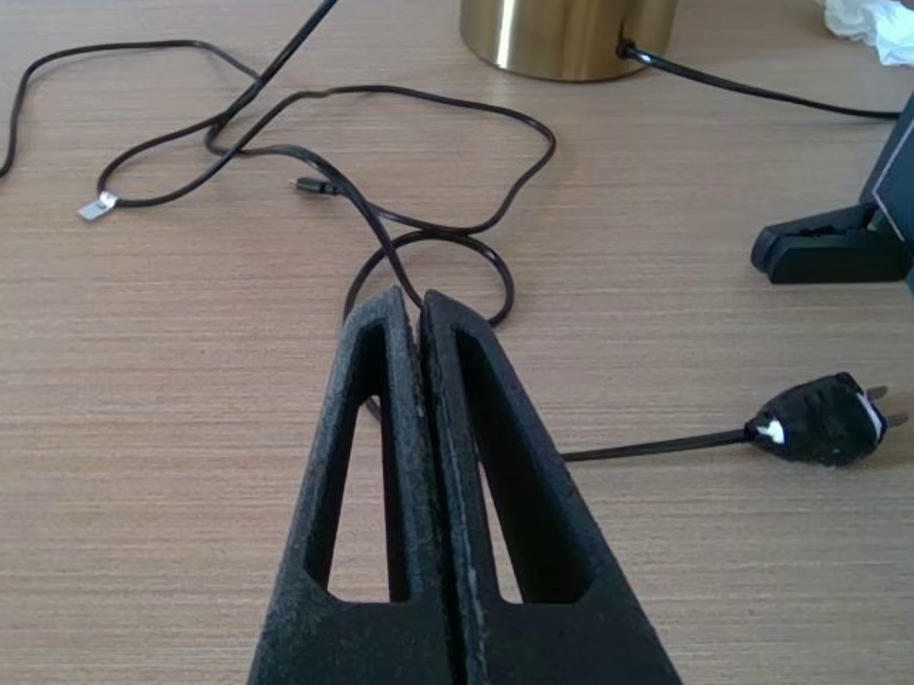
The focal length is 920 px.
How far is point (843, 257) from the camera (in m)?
0.381
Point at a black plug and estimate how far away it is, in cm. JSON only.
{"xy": [817, 425], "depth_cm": 32.2}
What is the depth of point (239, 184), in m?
0.441
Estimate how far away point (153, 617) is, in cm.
29.1
